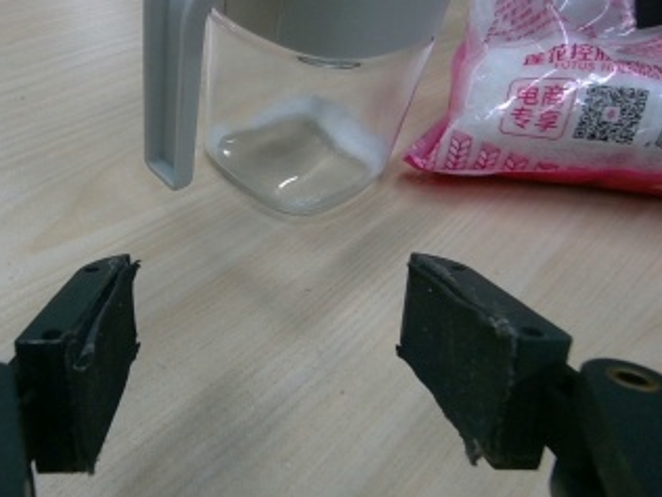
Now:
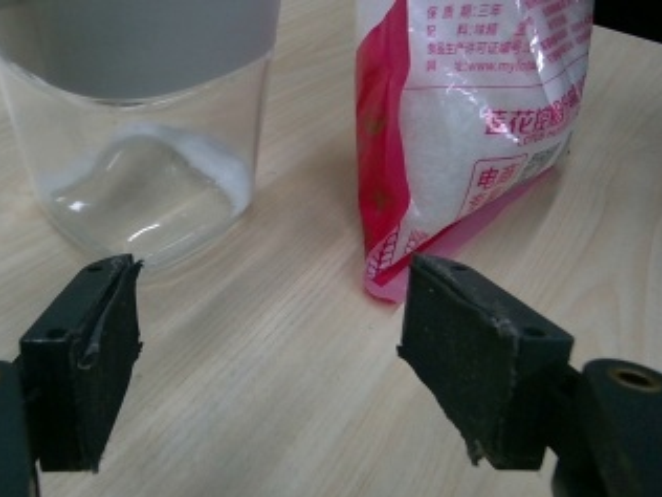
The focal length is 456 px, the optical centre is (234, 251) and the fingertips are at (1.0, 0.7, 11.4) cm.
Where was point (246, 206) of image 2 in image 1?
[381, 170]
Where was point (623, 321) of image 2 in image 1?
out of view
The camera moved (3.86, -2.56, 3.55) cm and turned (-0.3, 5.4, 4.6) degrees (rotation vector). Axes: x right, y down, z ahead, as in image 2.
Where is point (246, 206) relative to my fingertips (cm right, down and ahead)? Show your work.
In image 1: (381, 170)
Lens distortion: small
With the camera's turn undone = (381, 170) rotated by (0.3, -5.4, -4.6) degrees = (328, 160)
Shift in x = 328 - 246 = 82 px
Pixels from centre = 328 - 234 = 94 px
Depth = (focal length · move right - pixels from centre · move ahead) / shift = (456 · 3.86 - 94 · 3.55) / 82 = (1760.16 - 333.7) / 82 = 1426.46 / 82 = 17.4 cm
Right of the camera = (x - centre x) · depth / focal length = (246 - 234) · 17.4 / 456 = 0.5 cm
Down from the camera = (y - centre y) · depth / focal length = (206 - 251) · 17.4 / 456 = -1.7 cm
Offset = (right, down, depth) - fingertips = (0.5, -1.7, 17.4) - (1.0, 0.7, 11.4) = (-0.5, -2.4, 6.0) cm
Is that point where the fingertips would close? no
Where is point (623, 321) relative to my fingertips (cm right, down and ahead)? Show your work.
In image 1: out of view, so can't triangulate
Depth ≈ 16.0 cm
Right of the camera ≈ 13.8 cm
Down from the camera ≈ 2.5 cm
Offset = (right, down, depth) - fingertips = (13.8, 2.5, 16.0) - (1.0, 0.7, 11.4) = (12.8, 1.8, 4.6) cm
Is that point where the fingertips would close? no
